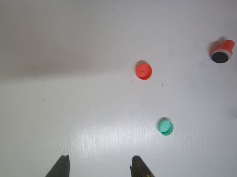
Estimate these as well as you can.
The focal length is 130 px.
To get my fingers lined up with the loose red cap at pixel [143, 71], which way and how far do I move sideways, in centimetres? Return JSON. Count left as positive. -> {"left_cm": -7}
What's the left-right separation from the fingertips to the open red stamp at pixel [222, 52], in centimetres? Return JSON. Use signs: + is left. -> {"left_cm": -21}
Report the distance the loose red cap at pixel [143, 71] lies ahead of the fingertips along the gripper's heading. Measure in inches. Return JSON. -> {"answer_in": 6}
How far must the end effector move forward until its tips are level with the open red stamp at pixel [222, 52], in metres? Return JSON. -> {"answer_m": 0.16}
